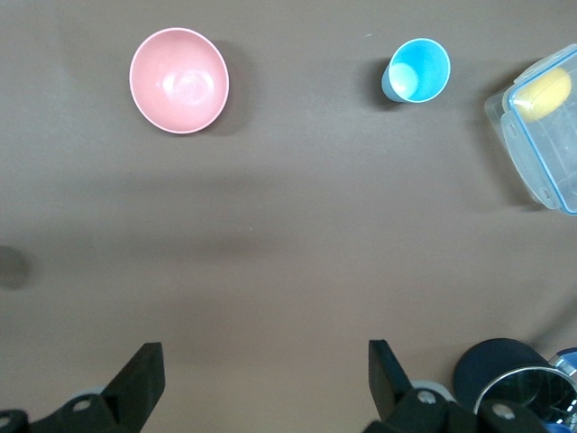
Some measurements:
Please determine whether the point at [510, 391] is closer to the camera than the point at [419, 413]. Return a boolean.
False
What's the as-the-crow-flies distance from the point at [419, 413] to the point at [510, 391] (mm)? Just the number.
629
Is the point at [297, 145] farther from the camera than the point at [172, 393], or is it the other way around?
point at [172, 393]
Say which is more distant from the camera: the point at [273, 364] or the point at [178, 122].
point at [273, 364]
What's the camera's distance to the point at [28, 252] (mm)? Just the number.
573
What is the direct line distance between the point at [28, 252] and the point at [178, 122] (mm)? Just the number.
344
